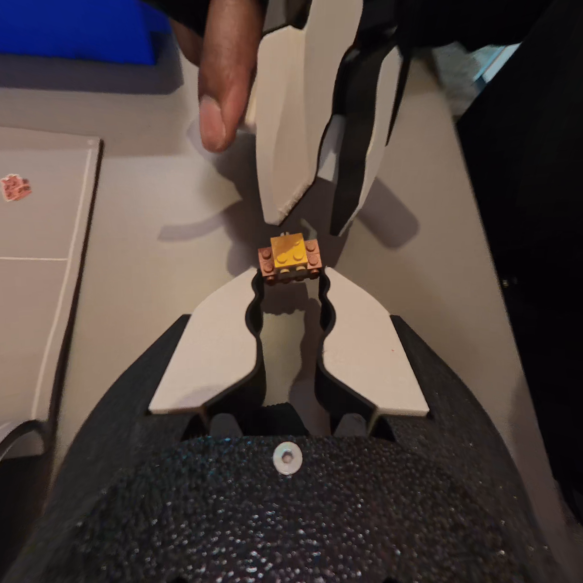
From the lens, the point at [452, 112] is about 139.1 cm away.
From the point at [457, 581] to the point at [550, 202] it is 25.7 cm.
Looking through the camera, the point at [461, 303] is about 20.2 cm away.
